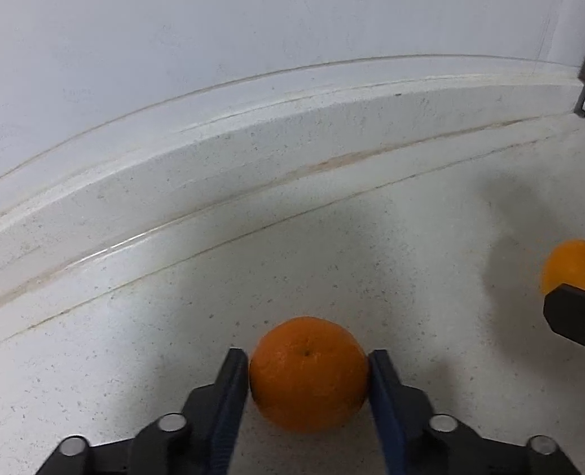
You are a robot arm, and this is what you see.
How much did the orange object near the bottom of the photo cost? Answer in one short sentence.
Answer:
I can't tell its price from the photo.
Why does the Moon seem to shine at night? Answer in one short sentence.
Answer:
It reflects light from the Sun.
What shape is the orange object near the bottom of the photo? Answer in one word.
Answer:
Round
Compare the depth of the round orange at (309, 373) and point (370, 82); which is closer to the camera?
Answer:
the round orange at (309, 373)
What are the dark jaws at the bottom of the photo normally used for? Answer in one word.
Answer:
Gripping
